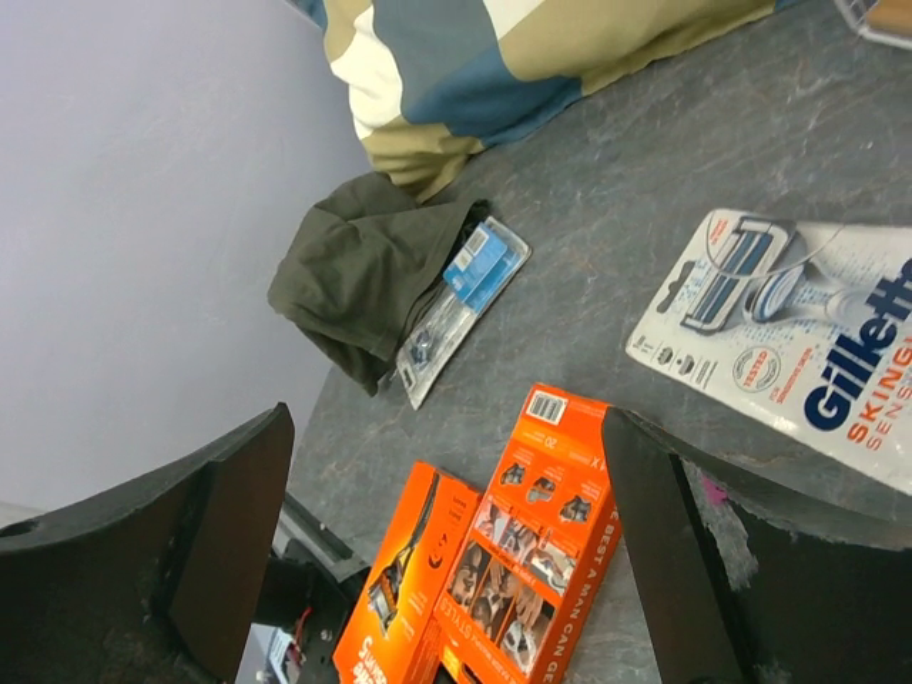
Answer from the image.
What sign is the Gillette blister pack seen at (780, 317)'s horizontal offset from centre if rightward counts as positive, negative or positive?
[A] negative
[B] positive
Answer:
B
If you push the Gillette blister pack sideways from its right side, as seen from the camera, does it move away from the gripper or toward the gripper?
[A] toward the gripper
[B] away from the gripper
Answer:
A
